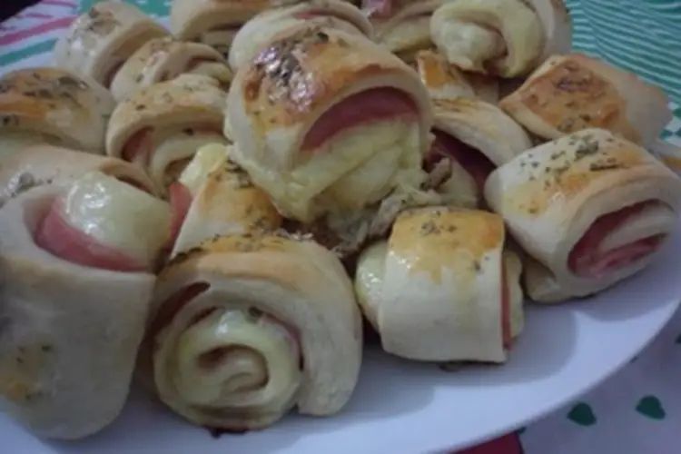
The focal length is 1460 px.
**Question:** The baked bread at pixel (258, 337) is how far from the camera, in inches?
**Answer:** I'd say 14.3 in.

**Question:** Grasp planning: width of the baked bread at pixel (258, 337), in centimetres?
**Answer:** It's about 5.5 cm across.

